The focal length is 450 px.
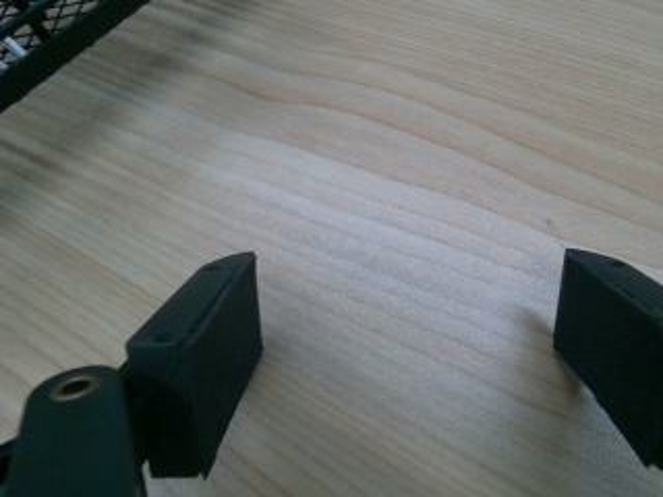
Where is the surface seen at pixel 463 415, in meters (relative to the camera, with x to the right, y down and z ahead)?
(0.029, 0.037, 0.097)

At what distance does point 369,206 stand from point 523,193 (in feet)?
0.143

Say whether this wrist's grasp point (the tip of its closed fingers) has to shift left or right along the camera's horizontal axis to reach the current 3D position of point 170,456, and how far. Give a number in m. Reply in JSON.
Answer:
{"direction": "left", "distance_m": 0.041}

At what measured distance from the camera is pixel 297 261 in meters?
0.120

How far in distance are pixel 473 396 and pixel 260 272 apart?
61 millimetres

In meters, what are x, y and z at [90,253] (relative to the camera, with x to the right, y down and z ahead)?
(-0.065, 0.001, 0.128)

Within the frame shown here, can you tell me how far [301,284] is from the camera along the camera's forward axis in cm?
11.6

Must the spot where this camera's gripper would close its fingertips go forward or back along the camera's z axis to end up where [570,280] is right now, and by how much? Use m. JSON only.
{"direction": "back", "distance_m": 0.031}

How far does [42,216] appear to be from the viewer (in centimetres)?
13.6

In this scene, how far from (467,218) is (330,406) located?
61 mm

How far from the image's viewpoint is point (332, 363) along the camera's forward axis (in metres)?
0.106

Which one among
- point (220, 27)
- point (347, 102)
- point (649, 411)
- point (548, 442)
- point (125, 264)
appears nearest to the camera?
point (649, 411)

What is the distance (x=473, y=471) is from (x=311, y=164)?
9.1 centimetres

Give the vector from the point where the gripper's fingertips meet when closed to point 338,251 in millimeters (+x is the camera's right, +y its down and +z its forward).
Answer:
(-17, -6, 9)

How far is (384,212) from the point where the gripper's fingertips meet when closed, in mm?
22

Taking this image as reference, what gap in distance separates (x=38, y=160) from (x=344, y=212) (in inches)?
3.84

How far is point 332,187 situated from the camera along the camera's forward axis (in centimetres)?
13.0

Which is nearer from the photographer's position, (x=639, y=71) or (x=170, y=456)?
(x=170, y=456)

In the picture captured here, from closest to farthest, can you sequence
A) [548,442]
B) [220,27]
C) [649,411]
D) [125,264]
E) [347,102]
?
[649,411], [548,442], [125,264], [347,102], [220,27]

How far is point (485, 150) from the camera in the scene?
0.132 metres

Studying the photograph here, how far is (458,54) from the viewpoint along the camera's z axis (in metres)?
0.153

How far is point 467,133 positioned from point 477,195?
0.077ft

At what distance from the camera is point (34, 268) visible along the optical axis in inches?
5.02

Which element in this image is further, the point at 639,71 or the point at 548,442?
the point at 639,71

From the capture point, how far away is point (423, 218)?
122mm

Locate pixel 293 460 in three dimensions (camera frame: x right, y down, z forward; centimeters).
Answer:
(-0.8, 4.5, 9.7)
